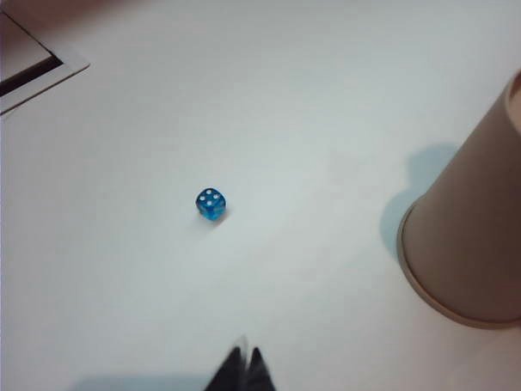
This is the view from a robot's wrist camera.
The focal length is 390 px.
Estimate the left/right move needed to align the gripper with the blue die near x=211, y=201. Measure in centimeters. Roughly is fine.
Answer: left 3 centimeters
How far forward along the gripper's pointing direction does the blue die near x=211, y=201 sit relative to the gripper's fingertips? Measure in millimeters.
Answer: 110 millimeters
